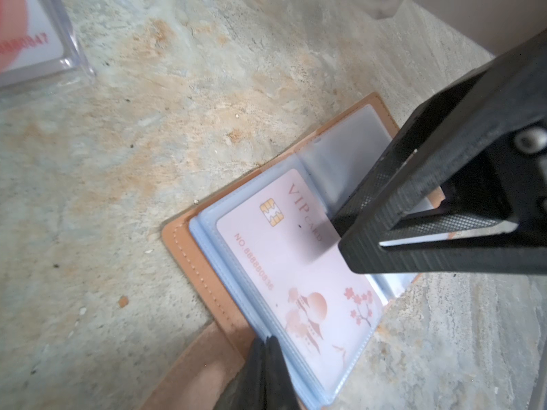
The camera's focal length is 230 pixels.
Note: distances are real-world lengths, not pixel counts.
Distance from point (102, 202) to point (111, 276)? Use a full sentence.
Measured point to point, point (111, 276) and point (102, 202) are 2.5 cm apart.
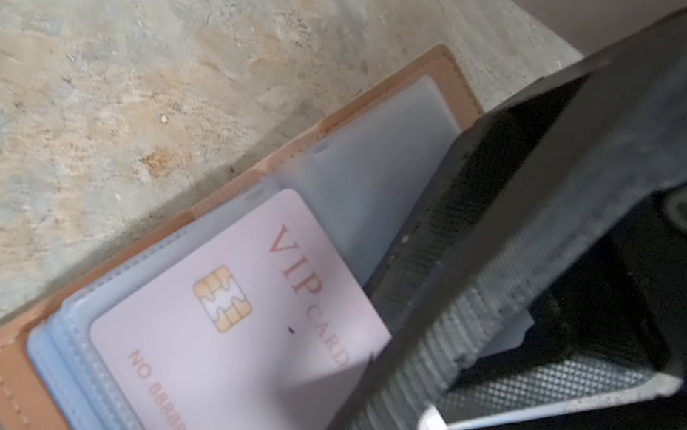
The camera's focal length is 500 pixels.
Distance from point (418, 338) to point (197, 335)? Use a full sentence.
Measured point to point, point (197, 335) and point (418, 338) are 4.3 cm apart.
